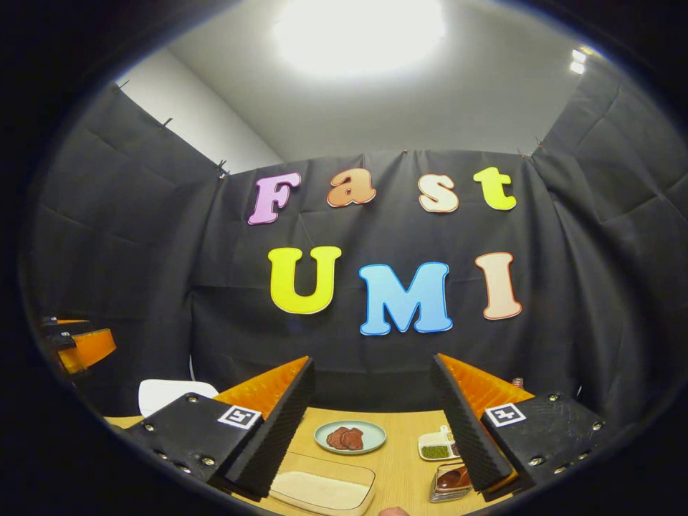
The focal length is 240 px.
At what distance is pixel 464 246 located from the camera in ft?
2.718

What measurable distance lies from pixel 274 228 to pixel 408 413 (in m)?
1.020

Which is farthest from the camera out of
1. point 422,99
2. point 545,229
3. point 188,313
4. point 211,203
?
point 422,99

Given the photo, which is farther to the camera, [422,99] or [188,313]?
[422,99]

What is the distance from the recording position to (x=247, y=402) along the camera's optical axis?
0.081 metres

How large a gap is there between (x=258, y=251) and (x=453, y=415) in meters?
1.029

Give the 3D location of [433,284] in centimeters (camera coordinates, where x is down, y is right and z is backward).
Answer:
(11.1, 33.2, -80.5)

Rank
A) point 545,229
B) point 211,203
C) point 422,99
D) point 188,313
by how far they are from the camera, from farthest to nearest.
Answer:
1. point 422,99
2. point 211,203
3. point 188,313
4. point 545,229

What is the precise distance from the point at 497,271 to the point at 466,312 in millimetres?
224

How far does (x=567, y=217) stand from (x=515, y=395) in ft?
3.360

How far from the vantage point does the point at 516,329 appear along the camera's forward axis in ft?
2.146

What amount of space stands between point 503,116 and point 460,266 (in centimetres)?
200.5

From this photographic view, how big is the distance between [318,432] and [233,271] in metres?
0.830

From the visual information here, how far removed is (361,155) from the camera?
112.1 cm

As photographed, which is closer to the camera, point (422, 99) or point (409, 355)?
point (409, 355)

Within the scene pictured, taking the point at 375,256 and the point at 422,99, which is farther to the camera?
the point at 422,99

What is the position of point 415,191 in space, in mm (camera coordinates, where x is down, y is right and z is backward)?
(-343, 316, -968)

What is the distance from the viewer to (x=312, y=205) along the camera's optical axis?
3.422 ft

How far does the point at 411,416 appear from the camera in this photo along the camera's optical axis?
57.6cm

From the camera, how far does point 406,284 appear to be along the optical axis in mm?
832

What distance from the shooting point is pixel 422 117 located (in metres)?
1.754

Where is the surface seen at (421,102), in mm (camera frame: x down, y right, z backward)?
(-1647, 644, -1567)

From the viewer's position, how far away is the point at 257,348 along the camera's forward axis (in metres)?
0.860
